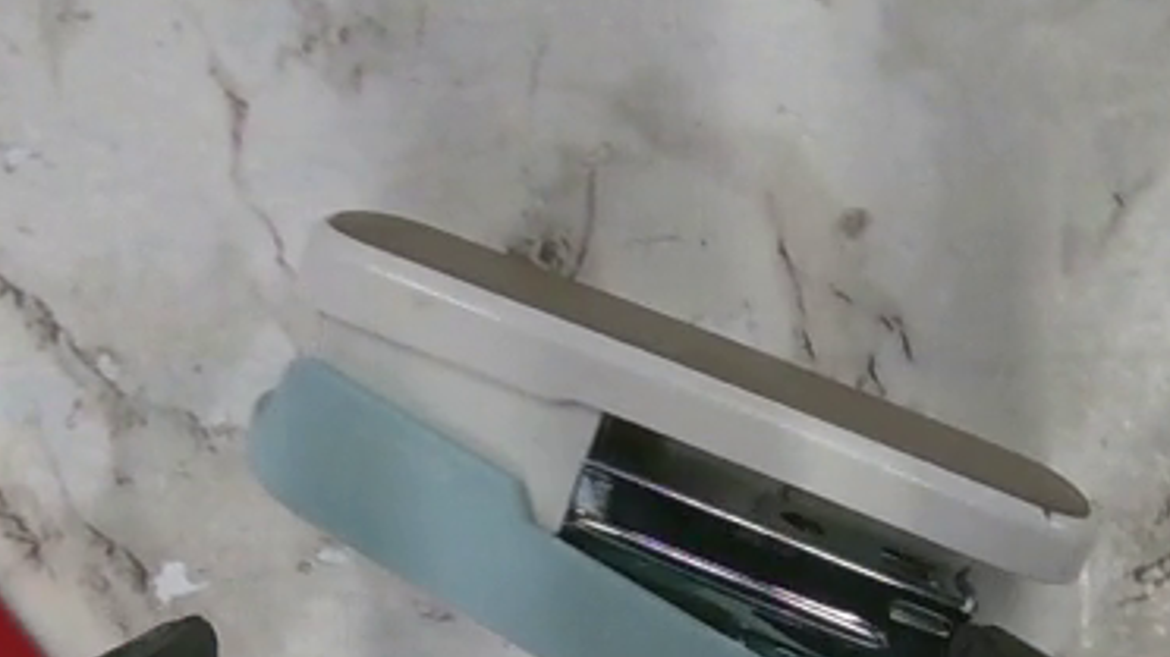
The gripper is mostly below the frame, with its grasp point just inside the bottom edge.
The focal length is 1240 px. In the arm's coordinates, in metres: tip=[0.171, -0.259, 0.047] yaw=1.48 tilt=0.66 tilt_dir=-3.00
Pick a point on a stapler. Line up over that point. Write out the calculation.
Stapler: pixel (721, 532)
Spot straight below the gripper: (595, 632)
Offset right in the image ≈ 0.016 m
Offset up in the image ≈ 0.012 m
Image right, in the arm's axes = (cos(yaw), sin(yaw)) = (cos(1.48), sin(1.48)) = (0.091, 0.996)
Image up, in the arm's axes = (-sin(yaw), cos(yaw)) = (-0.996, 0.091)
Move = offset right · image right + offset up · image up = 0.016 · (0.091, 0.996) + 0.012 · (-0.996, 0.091) = (-0.010, 0.017) m
New position = tip + move = (0.171, -0.259) + (-0.010, 0.017) = (0.161, -0.242) m
Distance to move = √((-0.010)² + 0.017²) = 0.01972 m
Lined up already (within 0.02 m)? 0.01972 < 0.02, so yes
